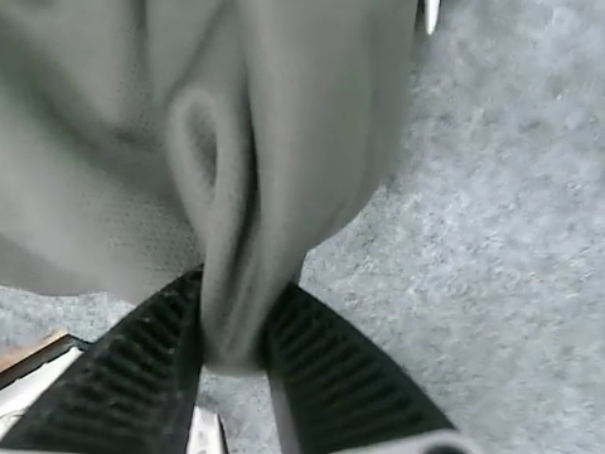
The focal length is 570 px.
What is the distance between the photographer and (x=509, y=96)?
18.3 cm

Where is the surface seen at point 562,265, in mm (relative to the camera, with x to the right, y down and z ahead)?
(93, 14, 212)

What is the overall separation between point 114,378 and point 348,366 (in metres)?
0.040

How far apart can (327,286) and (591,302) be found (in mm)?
98

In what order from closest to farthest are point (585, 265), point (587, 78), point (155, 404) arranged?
point (155, 404)
point (587, 78)
point (585, 265)

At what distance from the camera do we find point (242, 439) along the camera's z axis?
0.817 ft

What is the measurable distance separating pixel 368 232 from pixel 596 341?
101mm

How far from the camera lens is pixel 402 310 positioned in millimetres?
219

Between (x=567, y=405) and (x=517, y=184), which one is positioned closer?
(x=517, y=184)

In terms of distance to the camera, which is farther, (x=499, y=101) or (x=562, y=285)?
(x=562, y=285)

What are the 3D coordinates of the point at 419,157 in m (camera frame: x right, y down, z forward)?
(0.039, -0.023, 0.191)

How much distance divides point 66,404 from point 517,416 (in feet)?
0.678

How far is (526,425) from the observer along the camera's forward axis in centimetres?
24.7

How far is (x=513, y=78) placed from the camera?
18.0 centimetres

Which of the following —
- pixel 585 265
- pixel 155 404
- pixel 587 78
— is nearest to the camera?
pixel 155 404

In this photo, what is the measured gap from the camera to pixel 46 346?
227 mm

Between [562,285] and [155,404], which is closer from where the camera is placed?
[155,404]

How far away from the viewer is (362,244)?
206mm

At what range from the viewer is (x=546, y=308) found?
22.0 cm

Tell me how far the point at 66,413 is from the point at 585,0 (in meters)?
0.173

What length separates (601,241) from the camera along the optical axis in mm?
208

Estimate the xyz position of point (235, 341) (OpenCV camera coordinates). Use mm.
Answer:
(-15, 24, 124)

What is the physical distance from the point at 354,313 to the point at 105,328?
9.7cm
